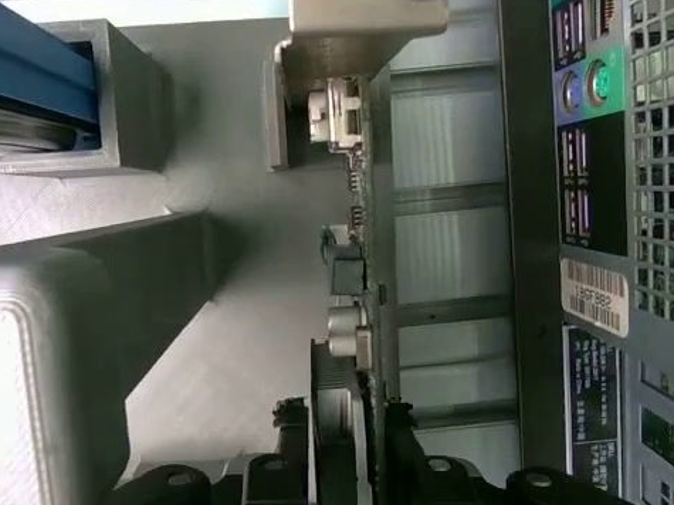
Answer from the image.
depth from camera for the grey holder block @ (136, 101)
(in cm)

The grey holder block @ (136, 101) sits about 15.9 centimetres away.

Compute the depth of the spot at (78, 36) in camera coordinates. (in cm)

Its depth is about 14.1 centimetres.

How far apart, point to point, are the spot at (149, 287) and the spot at (78, 36) in cm?

Approximately 7.5 centimetres.

Which is at less depth: the spot at (488, 196) or the spot at (149, 287)?

The spot at (149, 287), it seems.

I'd like to know the distance between the grey holder block @ (136, 101) and the spot at (305, 348). (in cm)

That's roughly 9.7 centimetres.

distance camera the spot at (426, 277)
(in cm)

Roughly 19.9 centimetres.

Is the spot at (305, 348) at less than 14 centimetres from the camera? Answer yes or no.

no

ok so the spot at (545, 146) and the spot at (444, 448), which one is further away from the camera in this shot

The spot at (444, 448) is further.

